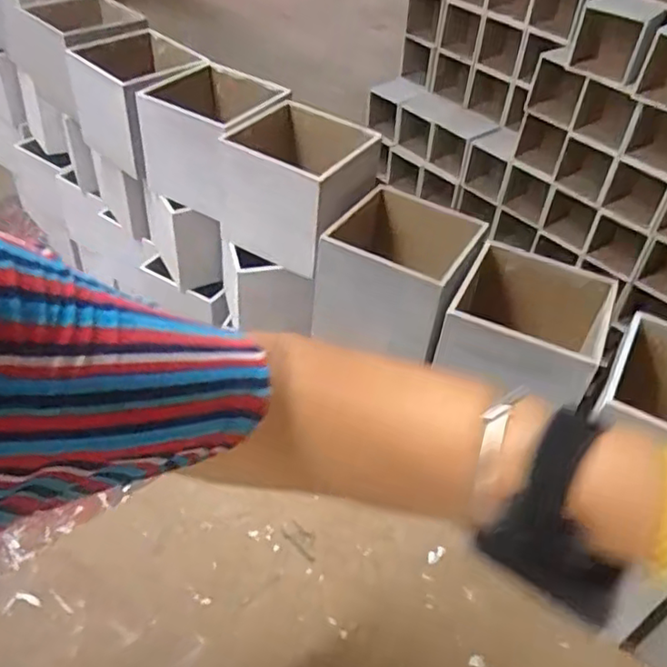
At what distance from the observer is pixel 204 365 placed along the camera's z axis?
10.51 inches

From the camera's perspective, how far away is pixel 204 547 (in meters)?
0.529

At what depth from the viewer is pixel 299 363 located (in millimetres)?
320

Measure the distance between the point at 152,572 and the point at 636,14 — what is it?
1135mm

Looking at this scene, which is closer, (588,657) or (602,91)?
(588,657)

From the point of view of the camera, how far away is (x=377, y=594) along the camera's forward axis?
1.710 feet

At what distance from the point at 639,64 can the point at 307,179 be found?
2.929ft

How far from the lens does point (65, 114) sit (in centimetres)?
81.2

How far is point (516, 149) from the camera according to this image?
140.9 centimetres

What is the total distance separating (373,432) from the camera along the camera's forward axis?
0.295 metres

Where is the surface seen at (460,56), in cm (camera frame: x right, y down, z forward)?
(30.8, -67.2, 152.6)

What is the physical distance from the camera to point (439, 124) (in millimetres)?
1519

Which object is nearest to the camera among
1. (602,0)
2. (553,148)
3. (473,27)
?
(602,0)

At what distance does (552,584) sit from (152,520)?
1.173 ft

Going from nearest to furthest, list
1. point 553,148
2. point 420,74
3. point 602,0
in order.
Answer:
point 602,0 < point 553,148 < point 420,74

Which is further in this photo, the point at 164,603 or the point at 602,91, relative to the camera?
the point at 602,91

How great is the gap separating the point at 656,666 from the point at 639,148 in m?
0.949

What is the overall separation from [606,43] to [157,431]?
1.215m

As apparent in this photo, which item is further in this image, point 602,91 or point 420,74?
point 420,74

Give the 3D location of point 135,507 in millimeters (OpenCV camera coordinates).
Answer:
(-173, 152, 549)

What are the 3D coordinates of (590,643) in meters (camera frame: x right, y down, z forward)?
(0.207, 0.250, 0.506)

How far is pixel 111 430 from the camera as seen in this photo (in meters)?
0.235

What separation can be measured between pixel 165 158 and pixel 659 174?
92.4cm
